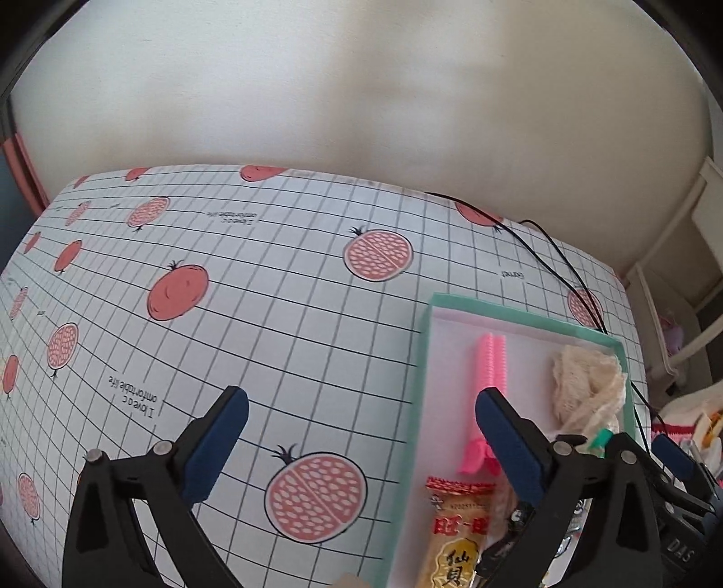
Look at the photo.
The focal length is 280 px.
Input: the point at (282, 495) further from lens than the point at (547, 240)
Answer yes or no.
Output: No
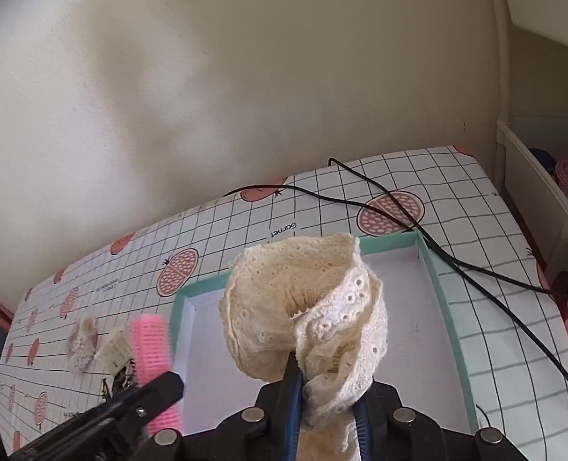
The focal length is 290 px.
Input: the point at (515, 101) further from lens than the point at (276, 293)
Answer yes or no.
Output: Yes
